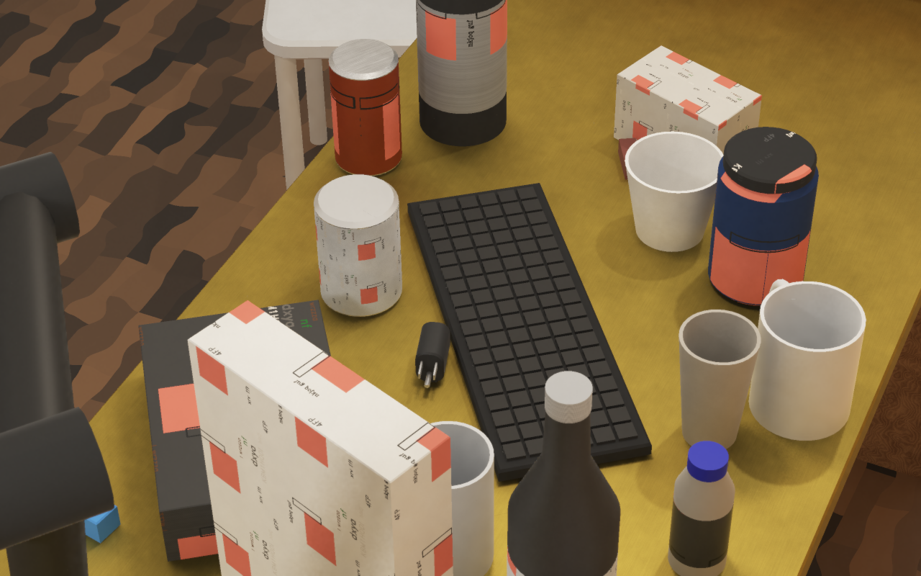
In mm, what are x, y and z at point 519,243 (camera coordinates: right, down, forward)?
(54, -41, 1745)

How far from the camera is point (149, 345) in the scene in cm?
158.5

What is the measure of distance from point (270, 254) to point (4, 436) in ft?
2.874

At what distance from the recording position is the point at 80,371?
269.0cm

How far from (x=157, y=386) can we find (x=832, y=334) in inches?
22.21

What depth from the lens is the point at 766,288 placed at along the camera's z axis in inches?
66.20

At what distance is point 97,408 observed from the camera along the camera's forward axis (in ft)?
8.644

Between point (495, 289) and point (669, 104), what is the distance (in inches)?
10.54

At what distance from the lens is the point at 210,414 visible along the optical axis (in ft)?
4.196

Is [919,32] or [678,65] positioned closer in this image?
[678,65]

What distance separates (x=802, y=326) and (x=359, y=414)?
54.4cm

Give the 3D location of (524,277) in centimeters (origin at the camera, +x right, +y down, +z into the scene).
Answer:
(5.7, -0.9, 171.0)

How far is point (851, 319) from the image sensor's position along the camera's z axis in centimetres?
156.6

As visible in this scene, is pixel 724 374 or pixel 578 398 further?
pixel 724 374

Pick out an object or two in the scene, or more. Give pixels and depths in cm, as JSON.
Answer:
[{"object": "bottle", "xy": [701, 513], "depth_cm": 141.5}, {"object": "jar", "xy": [762, 212], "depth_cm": 162.5}]

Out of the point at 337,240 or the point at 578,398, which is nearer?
the point at 578,398

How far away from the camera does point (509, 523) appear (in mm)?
1273

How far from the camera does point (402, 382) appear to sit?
5.361 ft
